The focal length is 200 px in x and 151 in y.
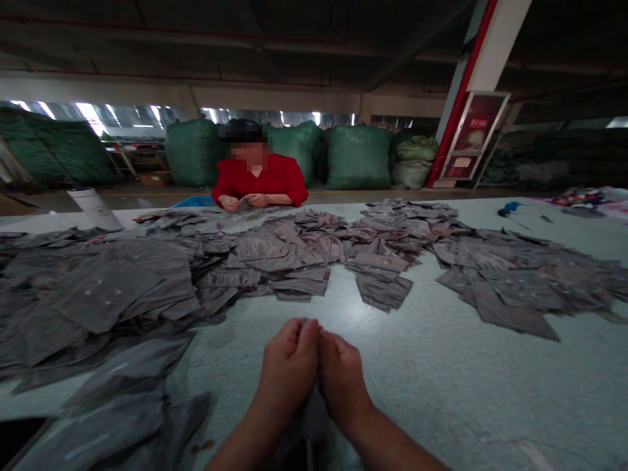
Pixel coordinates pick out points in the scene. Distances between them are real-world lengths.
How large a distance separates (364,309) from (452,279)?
0.280 meters

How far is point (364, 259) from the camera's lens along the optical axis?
604mm

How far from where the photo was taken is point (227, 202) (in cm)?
87.4

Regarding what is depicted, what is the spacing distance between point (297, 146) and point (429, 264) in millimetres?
4018

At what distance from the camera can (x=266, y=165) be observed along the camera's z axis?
1.074 m

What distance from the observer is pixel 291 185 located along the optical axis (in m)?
1.093

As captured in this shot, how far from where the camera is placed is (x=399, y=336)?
1.254ft

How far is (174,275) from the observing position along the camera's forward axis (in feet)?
1.418

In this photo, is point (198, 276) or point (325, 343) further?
point (198, 276)

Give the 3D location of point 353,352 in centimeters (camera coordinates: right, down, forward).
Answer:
(5.1, 19.3, 25.3)

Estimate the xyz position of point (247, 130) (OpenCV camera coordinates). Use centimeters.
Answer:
(-30.7, -65.3, 95.6)

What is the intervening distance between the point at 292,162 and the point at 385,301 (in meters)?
1.037

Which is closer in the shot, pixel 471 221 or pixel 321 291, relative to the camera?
pixel 321 291

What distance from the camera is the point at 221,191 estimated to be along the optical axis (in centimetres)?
105.4

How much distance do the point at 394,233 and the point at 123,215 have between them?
134.8cm

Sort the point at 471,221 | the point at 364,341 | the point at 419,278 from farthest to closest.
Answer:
the point at 471,221
the point at 419,278
the point at 364,341

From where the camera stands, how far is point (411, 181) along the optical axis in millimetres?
4526

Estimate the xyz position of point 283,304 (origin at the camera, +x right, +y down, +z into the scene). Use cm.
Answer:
(-6.6, 20.6, 47.5)

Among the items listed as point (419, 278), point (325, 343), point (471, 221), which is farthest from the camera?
point (471, 221)

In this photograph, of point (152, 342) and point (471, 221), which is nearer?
point (152, 342)

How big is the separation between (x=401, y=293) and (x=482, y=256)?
34.2 centimetres

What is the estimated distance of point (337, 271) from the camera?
0.571 meters

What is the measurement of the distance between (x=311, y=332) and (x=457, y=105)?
5.161 metres
